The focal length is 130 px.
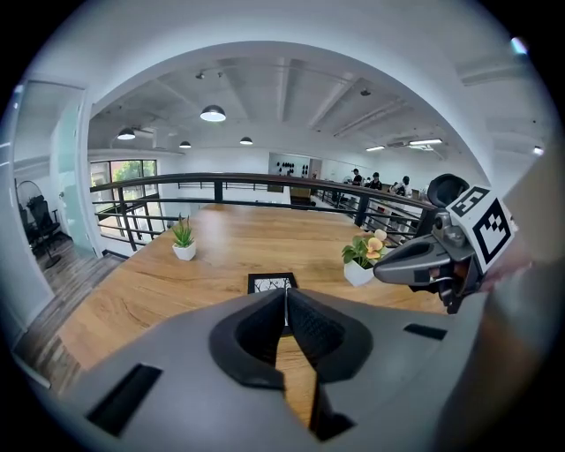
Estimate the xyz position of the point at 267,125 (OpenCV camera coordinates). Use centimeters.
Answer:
(-59.7, -389.7, 455.4)

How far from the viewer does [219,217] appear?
25.94 inches

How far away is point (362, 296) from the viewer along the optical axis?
0.278 metres

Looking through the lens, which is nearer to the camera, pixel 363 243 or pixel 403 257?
pixel 403 257

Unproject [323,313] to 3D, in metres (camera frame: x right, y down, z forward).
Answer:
(0.022, 0.050, 0.063)

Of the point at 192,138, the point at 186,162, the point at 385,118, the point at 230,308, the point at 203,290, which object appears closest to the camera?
the point at 230,308

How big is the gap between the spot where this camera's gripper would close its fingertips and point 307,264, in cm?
29.3

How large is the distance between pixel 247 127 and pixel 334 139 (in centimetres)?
362.6

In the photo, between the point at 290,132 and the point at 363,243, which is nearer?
the point at 363,243

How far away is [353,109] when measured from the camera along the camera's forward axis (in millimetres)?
3017

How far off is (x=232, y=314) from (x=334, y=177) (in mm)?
6265

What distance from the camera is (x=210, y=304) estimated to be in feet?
0.736

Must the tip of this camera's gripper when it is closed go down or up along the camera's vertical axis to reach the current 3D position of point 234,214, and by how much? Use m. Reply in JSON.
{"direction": "up", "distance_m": 0.104}

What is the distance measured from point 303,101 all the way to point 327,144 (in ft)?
7.587

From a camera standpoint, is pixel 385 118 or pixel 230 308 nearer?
pixel 230 308

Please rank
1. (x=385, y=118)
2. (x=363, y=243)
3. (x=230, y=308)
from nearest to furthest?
(x=230, y=308), (x=363, y=243), (x=385, y=118)

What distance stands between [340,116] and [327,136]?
1.338 m

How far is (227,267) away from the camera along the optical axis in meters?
0.335

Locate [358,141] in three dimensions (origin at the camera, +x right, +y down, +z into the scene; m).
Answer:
(3.365, -3.658, 4.879)

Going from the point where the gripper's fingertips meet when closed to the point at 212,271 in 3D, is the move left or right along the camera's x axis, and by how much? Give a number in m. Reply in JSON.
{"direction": "left", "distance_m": 0.191}

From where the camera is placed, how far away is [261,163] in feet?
18.070

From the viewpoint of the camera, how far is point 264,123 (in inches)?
175.91

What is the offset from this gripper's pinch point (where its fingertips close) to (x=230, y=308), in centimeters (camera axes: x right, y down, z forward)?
(-4.0, -0.1, -4.0)

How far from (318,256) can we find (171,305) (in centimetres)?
42.0

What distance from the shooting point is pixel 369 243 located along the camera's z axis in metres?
0.280

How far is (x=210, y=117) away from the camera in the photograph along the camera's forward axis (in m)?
2.033

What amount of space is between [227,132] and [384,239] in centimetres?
625.2
